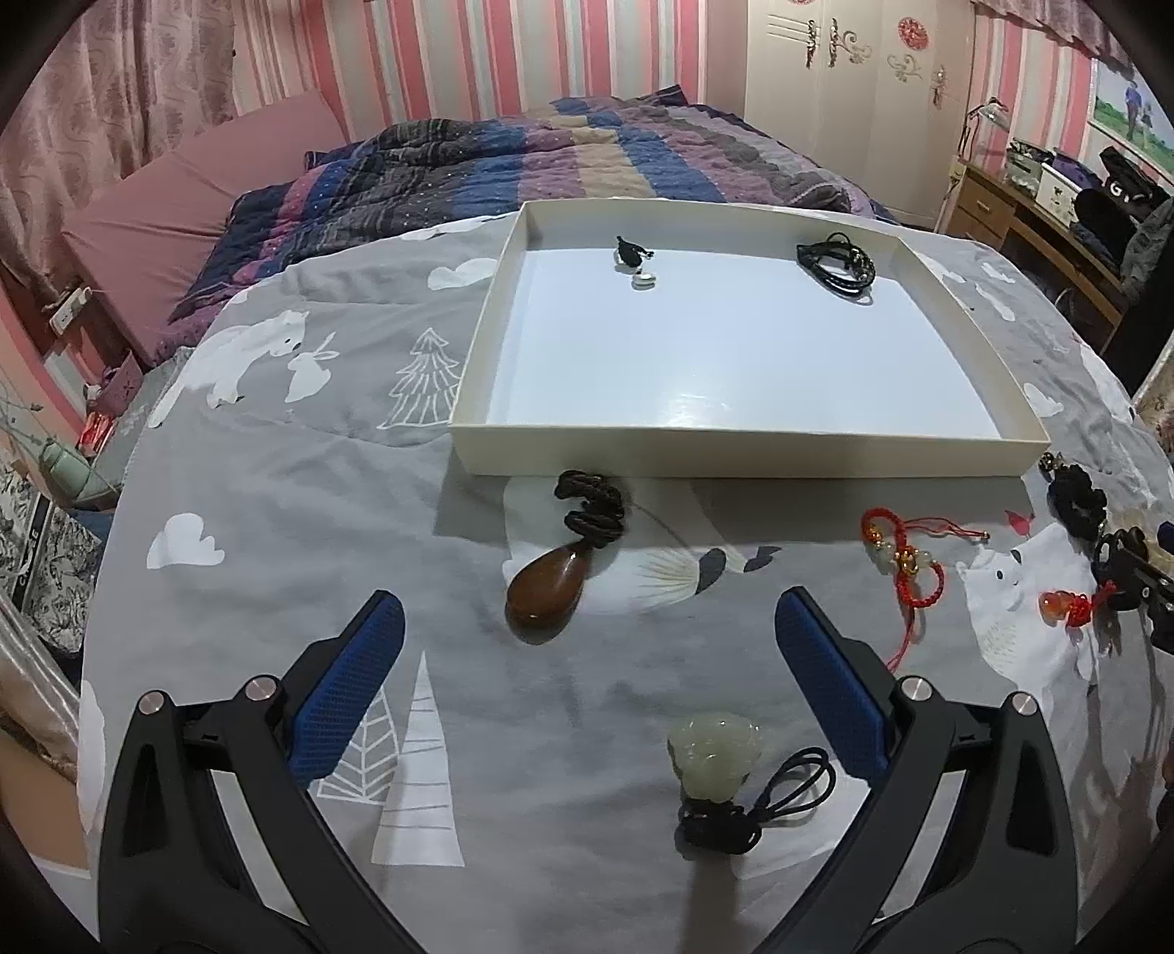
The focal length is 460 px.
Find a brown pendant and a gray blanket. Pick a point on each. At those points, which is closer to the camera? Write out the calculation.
Brown pendant: pixel (544, 594), depth ≈ 16.1 cm
Gray blanket: pixel (503, 793), depth ≈ 12.4 cm
Depths: 12.4 < 16.1
Closer to the camera: gray blanket
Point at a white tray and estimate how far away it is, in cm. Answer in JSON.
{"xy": [731, 369], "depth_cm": 23.7}
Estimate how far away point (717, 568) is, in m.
0.171
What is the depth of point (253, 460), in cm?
21.1
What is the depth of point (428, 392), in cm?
23.4
